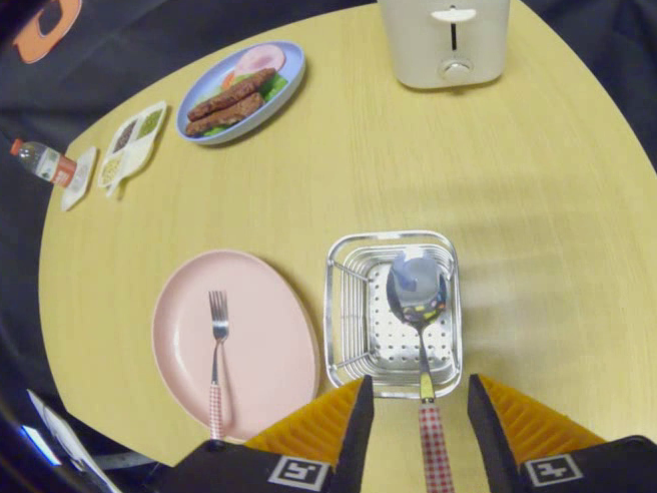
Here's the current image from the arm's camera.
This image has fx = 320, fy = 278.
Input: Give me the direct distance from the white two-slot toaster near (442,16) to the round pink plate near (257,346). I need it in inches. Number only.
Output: 14.5
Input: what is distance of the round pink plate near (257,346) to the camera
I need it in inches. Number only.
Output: 11.0
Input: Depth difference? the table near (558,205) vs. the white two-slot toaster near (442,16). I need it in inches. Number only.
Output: 1.5
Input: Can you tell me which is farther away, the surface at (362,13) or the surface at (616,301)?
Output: surface at (362,13)
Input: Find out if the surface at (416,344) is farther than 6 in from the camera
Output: Yep
